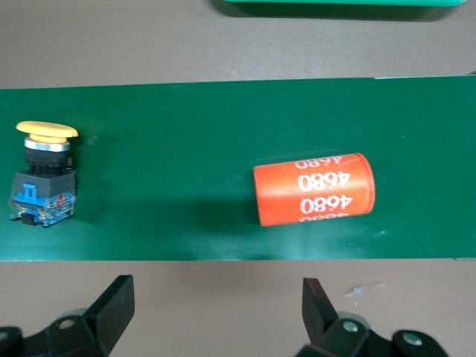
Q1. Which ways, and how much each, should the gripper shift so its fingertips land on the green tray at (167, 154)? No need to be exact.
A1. left: 0.05m, up: 0.07m and forward: 0.08m

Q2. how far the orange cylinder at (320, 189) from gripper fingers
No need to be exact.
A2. 0.10m

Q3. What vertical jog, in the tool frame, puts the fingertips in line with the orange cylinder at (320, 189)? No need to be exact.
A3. up: 0.05m

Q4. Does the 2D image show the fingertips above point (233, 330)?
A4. yes

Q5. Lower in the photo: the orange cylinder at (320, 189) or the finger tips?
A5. the finger tips

